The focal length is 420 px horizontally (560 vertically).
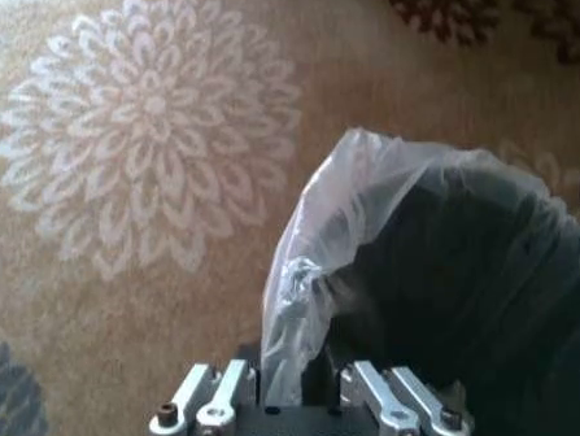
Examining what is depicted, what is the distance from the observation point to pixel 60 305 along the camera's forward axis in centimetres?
51.9

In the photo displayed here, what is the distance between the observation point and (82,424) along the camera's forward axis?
46.5 cm

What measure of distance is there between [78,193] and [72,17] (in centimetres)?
31.5

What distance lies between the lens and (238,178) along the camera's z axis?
629 mm

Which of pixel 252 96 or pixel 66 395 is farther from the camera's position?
pixel 252 96

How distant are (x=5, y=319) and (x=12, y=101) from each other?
293 millimetres

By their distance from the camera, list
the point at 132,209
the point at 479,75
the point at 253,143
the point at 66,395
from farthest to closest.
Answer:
1. the point at 479,75
2. the point at 253,143
3. the point at 132,209
4. the point at 66,395

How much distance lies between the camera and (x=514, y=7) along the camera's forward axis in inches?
32.97

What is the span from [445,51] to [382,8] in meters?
0.139

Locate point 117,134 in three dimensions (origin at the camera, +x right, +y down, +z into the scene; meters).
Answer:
(-0.270, -0.098, 0.643)

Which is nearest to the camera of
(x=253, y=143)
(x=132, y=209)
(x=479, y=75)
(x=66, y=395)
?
(x=66, y=395)

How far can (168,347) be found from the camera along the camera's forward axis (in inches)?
20.08

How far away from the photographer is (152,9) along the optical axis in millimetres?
787

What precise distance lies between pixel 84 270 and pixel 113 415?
0.154 metres

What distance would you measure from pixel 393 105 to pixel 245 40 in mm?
277

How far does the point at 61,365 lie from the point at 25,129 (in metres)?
0.309

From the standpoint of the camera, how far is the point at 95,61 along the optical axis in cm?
70.9

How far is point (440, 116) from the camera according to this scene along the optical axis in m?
0.692

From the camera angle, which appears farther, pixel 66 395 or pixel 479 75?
pixel 479 75

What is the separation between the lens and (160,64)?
0.718m

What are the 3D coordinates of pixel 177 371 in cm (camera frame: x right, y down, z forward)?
(-13.7, 13.8, 49.9)

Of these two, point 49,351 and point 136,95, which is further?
point 136,95

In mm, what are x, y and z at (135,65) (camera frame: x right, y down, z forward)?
(-268, -198, 713)
